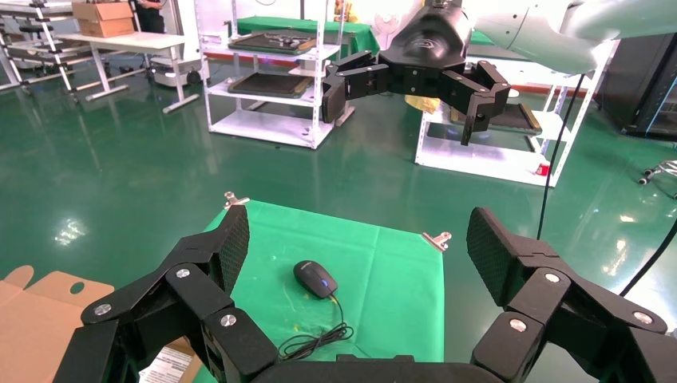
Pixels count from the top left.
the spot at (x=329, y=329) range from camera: 644 millimeters
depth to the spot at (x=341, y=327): 645 millimeters
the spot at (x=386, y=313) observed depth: 685 millimeters
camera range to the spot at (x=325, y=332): 639 millimeters
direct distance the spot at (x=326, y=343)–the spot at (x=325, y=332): 24 millimeters
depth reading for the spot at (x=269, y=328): 643 millimeters
